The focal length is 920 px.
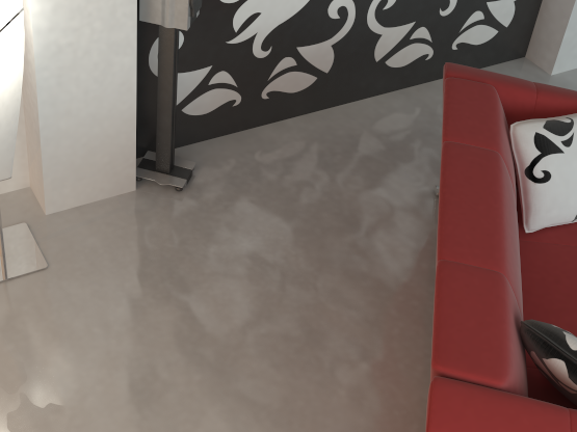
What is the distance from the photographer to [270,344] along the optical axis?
132 inches

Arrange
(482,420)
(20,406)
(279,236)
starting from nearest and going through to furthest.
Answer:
(482,420) < (20,406) < (279,236)

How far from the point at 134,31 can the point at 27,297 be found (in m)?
1.07

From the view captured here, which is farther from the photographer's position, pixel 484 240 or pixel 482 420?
pixel 484 240

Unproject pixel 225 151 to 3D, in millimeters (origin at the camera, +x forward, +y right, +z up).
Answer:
(4179, -289, 296)

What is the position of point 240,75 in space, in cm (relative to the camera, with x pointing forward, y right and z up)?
(409, -21, 63)

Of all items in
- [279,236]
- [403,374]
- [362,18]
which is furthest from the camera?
[362,18]

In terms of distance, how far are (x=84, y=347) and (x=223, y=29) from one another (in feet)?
4.82

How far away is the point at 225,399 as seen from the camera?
315 cm

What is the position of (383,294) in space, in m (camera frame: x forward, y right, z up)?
(3.61, 0.36, -0.30)

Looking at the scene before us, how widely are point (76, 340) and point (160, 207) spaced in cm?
78

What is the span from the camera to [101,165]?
3720 millimetres

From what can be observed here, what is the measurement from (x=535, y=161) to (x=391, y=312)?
772 millimetres

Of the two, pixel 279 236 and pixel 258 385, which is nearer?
pixel 258 385

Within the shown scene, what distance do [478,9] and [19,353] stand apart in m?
2.83

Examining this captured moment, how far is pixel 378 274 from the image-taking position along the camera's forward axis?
12.1 feet

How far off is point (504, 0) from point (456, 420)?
297cm

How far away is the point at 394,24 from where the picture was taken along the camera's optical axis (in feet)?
14.4

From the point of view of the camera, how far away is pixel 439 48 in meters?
4.68

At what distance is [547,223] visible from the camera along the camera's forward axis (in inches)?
132

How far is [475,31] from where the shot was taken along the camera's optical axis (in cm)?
475

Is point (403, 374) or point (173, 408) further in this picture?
point (403, 374)

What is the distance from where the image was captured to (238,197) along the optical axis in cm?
394
